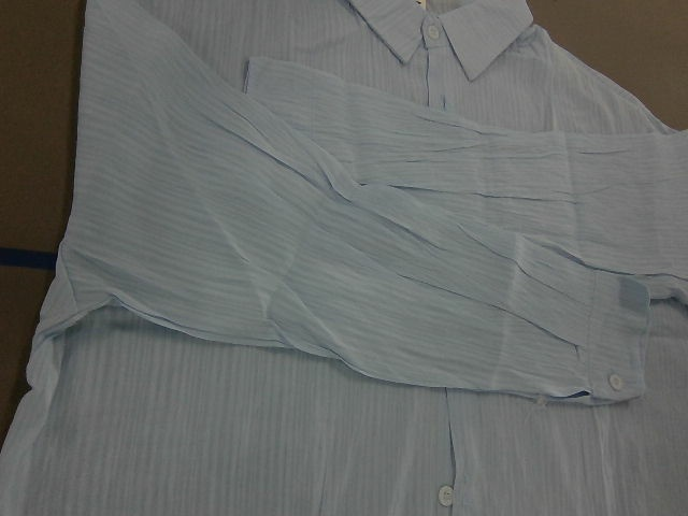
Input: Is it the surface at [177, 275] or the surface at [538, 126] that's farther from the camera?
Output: surface at [538, 126]
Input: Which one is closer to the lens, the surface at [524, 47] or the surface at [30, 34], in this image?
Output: surface at [30, 34]
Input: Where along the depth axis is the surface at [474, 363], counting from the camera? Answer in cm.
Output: 36.5
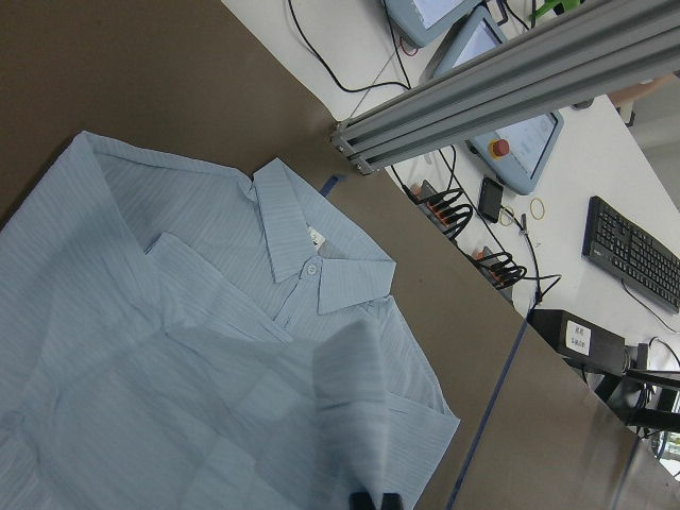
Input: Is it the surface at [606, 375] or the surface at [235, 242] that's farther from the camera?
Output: surface at [606, 375]
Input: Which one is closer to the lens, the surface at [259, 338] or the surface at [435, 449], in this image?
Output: surface at [259, 338]
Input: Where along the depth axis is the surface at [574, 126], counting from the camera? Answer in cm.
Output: 108.9
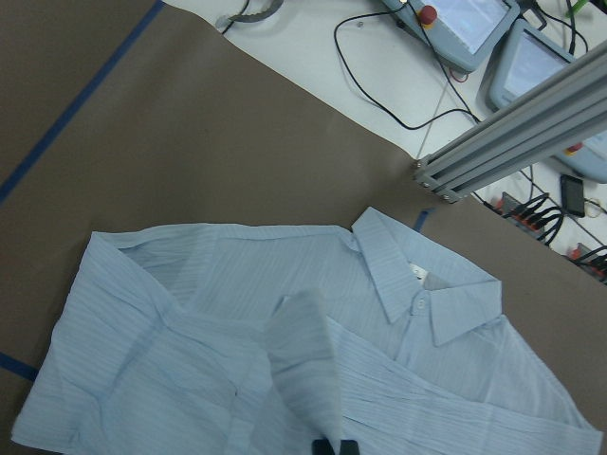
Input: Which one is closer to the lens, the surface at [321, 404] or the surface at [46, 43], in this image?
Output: surface at [321, 404]
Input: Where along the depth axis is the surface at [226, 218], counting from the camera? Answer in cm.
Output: 46.8
